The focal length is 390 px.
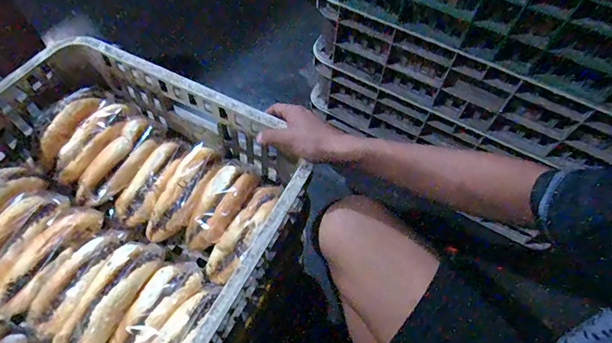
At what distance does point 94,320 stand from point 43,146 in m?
0.271

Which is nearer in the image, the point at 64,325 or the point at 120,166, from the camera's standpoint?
the point at 64,325

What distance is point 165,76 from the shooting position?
539mm

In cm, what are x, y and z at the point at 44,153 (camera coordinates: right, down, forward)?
(-37.4, -2.5, 55.0)

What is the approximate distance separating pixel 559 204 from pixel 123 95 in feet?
2.008

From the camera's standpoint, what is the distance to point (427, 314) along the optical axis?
1.479 feet

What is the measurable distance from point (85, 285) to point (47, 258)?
0.189ft

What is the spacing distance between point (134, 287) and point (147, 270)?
2.5 centimetres

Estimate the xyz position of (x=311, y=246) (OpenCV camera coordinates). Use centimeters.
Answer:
(0.7, 9.6, 49.6)

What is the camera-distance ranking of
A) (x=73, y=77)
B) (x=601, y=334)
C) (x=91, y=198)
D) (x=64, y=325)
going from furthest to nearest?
(x=73, y=77)
(x=91, y=198)
(x=64, y=325)
(x=601, y=334)

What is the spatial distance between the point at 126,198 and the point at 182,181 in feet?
0.253

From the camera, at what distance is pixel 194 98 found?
1.785 feet

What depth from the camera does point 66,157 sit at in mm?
528

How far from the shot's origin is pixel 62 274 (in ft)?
1.514

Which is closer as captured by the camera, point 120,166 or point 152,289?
point 152,289

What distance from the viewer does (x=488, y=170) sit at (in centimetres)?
40.7

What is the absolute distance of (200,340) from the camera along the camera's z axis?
35.7 centimetres

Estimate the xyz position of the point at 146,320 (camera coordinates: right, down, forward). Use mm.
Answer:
(-172, 161, 417)

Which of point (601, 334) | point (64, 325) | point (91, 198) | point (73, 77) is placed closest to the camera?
point (601, 334)

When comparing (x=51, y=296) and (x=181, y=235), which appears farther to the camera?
(x=181, y=235)

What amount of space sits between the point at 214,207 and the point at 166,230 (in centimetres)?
7.4

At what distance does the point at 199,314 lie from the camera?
0.431 metres

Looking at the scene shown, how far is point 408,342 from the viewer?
460 millimetres
